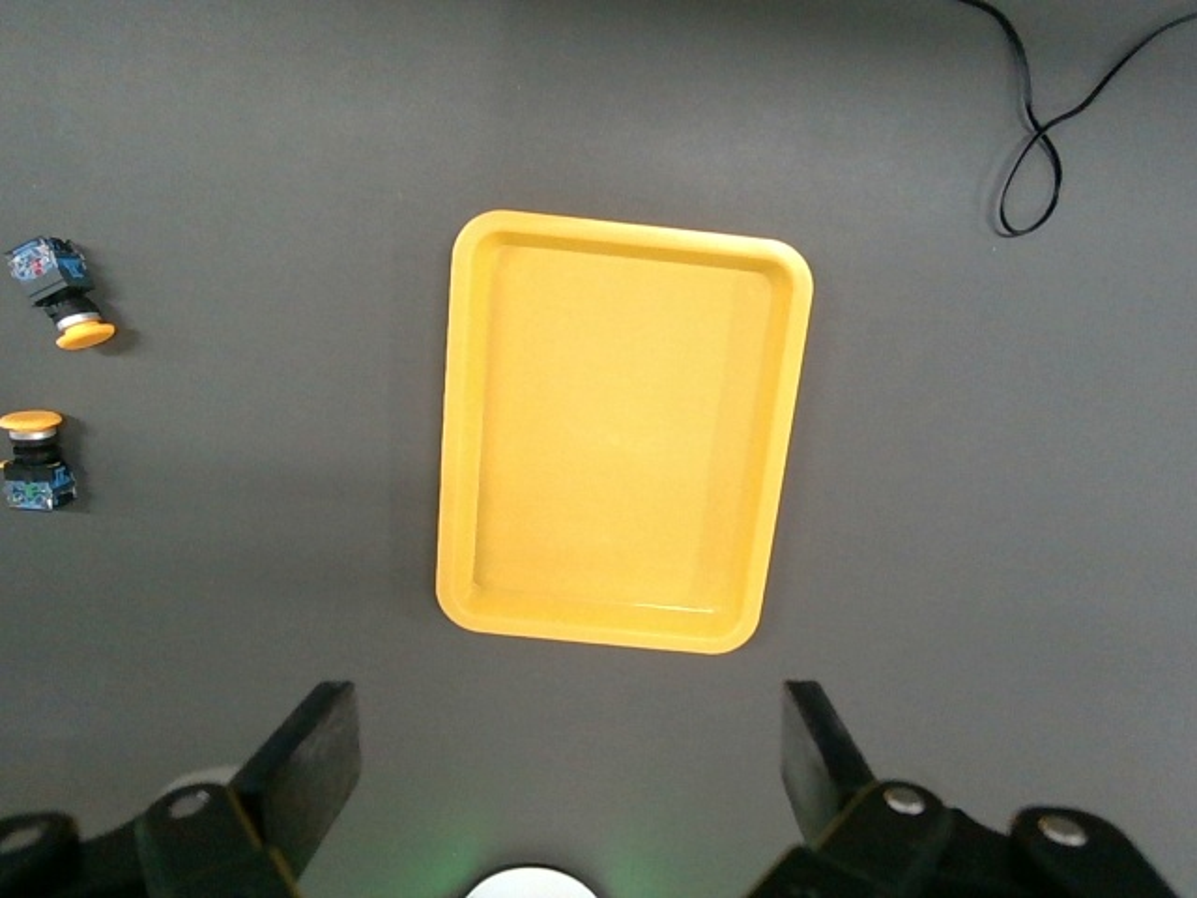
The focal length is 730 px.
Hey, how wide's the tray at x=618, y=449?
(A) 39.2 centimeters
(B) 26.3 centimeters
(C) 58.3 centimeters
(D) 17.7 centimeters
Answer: B
